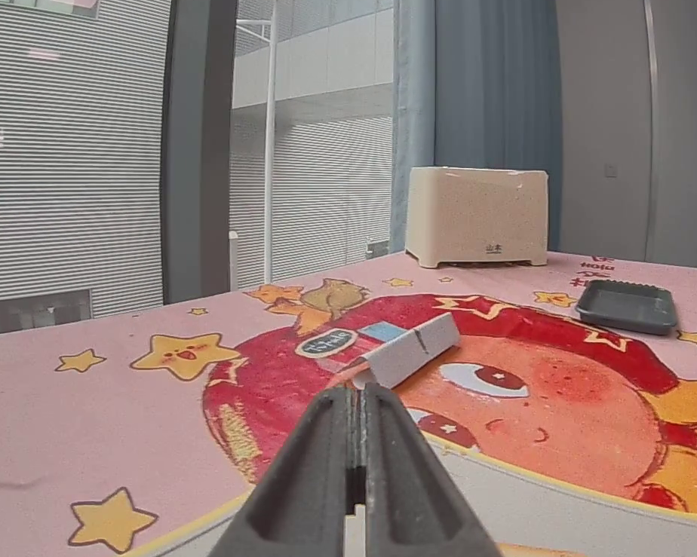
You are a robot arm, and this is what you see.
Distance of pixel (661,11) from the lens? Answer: approximately 165.2 cm
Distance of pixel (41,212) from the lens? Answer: approximately 60.2 cm
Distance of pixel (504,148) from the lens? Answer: approximately 154.9 cm
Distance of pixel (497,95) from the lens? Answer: approximately 142.4 cm
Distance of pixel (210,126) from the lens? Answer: approximately 65.3 cm
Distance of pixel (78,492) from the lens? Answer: approximately 15.1 cm
